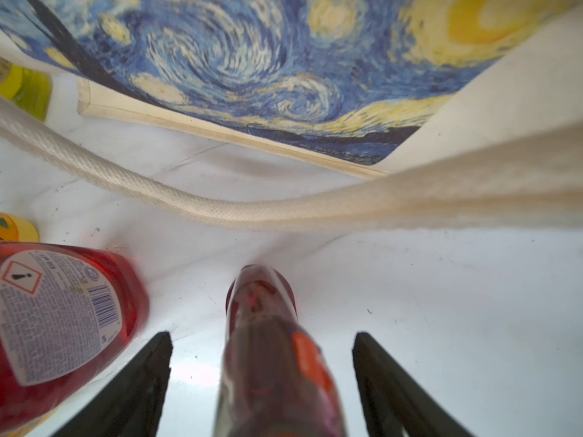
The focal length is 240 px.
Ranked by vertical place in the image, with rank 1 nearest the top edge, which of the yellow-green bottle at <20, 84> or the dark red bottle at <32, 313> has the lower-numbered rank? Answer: The yellow-green bottle
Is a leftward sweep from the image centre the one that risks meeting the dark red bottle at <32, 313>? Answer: Yes
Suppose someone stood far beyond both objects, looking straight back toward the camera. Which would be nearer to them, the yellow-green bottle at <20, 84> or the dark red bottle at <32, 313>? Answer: The yellow-green bottle
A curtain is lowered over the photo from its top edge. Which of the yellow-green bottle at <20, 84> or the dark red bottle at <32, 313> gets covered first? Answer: The yellow-green bottle
